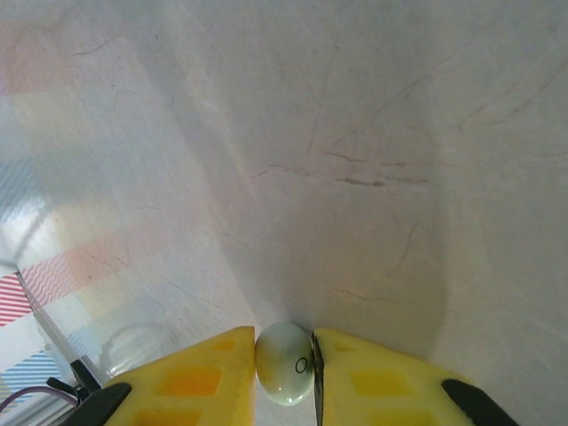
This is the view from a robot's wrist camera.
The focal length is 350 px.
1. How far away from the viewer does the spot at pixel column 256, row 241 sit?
10cm
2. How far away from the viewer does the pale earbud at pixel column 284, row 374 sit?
9cm
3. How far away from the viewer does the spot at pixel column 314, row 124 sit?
7cm
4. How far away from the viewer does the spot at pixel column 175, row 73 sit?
9cm
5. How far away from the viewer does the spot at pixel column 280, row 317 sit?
10cm
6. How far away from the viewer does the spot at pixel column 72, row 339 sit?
39cm
